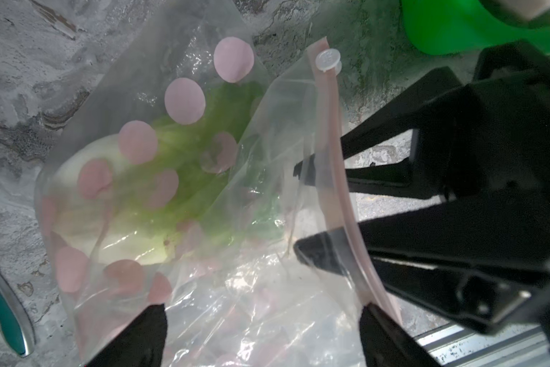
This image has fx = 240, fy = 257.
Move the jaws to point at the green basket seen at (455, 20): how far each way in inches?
right 5.5 in / up 4.3 in
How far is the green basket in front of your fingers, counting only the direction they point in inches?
5.7 in
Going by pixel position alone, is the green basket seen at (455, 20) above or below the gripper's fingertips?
above
